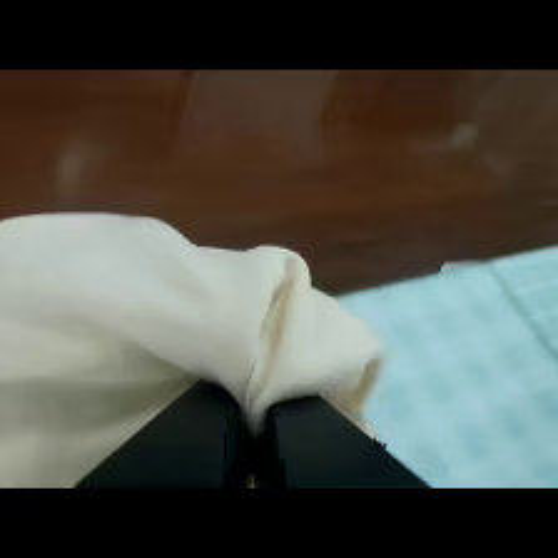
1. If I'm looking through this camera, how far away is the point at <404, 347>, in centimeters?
75.6 centimeters.
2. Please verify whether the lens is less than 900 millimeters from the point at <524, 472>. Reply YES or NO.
YES.
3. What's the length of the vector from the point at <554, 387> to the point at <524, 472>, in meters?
0.155 meters.
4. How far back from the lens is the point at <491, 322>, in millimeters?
836 millimeters.
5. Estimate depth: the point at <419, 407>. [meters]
0.715 meters.
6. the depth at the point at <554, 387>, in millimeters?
810 millimeters.
